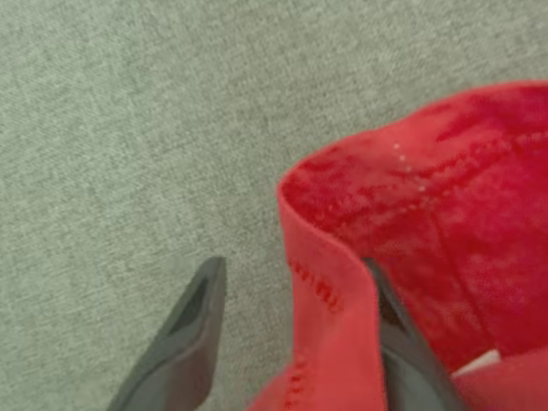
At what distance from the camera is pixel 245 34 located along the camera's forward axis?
0.399 feet

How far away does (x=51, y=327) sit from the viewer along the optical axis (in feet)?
0.404

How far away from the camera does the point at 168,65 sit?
4.89 inches

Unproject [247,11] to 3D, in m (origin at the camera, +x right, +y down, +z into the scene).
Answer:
(-0.007, -0.051, 0.122)

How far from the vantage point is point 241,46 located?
0.399 feet

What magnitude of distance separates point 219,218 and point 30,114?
64 millimetres

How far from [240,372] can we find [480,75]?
9.4 cm

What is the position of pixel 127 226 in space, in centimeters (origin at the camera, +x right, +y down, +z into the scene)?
(-3.9, 0.5, 12.1)

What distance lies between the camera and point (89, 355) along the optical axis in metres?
0.120

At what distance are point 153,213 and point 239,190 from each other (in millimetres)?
24

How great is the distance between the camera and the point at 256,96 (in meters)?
0.120

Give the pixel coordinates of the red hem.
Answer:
(340, 207)

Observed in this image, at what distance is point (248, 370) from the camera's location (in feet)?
0.375

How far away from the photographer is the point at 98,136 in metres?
0.125

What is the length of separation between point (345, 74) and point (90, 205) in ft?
0.247
